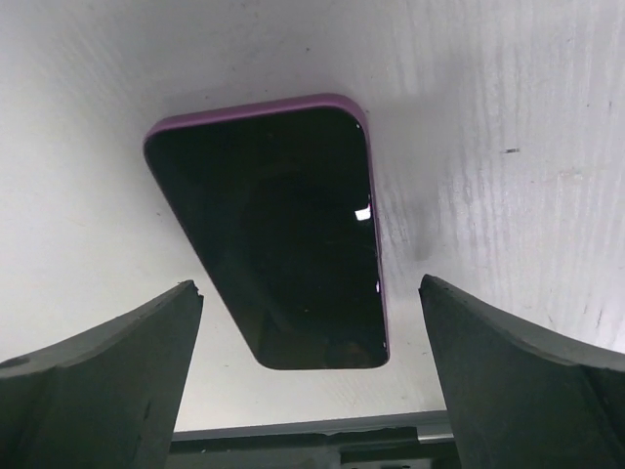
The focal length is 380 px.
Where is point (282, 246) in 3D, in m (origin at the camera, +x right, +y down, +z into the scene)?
(-0.012, 0.003, 0.147)

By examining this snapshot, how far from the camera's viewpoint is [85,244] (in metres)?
0.165

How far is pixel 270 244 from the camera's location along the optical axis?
14.7cm

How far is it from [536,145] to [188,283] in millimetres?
126

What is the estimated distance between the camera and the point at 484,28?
99mm

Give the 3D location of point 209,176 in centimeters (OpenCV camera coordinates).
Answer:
(-3.5, -2.1, 12.8)

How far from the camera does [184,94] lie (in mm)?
117

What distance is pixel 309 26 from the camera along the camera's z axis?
0.334 ft

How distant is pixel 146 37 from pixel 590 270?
0.589ft

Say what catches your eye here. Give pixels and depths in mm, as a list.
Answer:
- phone [278,230]: 141 mm

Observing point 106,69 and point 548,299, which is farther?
point 548,299

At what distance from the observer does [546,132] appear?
4.56 inches

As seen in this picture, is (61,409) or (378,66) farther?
(378,66)

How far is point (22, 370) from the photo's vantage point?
6.8 cm

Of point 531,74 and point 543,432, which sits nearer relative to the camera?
point 543,432

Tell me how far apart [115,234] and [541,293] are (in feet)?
0.603

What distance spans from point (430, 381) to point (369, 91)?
173mm

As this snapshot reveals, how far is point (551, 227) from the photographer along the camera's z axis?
0.140 m
